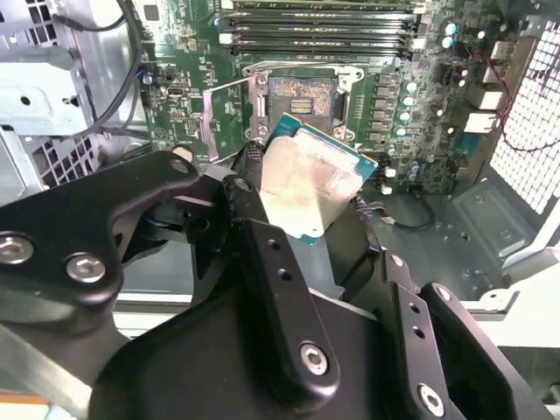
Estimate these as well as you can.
Pixel [454, 392] is at a depth of 9.2 cm.
Looking through the camera, pixel [339, 236] is about 14.5 cm away.
In camera coordinates, pixel [39, 26] has a depth of 26.5 cm.
As the crow flies, pixel [454, 392] to pixel [439, 324] is 1.9 cm.
